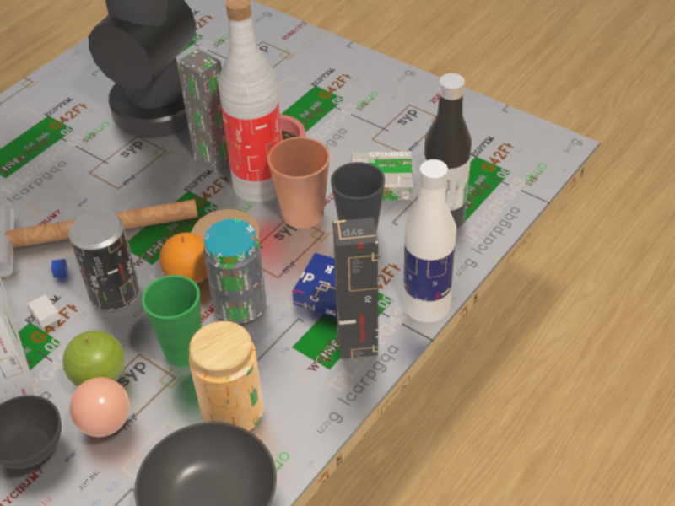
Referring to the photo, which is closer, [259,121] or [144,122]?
[259,121]

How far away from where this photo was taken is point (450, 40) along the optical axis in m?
3.062

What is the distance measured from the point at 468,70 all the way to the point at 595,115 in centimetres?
40.4

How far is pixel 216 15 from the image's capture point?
1.723 metres

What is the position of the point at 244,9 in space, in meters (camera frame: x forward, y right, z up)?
(1.199, -0.113, 0.294)

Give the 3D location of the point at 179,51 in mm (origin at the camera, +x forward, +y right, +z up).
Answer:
(1459, -232, 297)

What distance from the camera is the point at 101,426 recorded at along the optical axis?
3.619 ft

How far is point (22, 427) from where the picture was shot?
1147 millimetres

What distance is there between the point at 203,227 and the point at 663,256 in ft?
4.732

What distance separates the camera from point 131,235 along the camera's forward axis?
1.363m

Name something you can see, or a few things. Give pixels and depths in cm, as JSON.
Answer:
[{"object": "block", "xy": [44, 310], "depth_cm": 125.4}, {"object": "bottle", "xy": [451, 143], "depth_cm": 124.1}]

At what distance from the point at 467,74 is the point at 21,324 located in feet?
6.420

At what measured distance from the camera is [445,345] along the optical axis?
7.405 feet

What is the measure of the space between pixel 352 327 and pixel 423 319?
0.117 m

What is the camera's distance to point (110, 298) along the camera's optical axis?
1250 mm

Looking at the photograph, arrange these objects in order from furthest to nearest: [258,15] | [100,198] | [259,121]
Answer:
[258,15] → [100,198] → [259,121]

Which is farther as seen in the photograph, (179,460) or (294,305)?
(294,305)

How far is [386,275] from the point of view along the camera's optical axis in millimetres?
1299
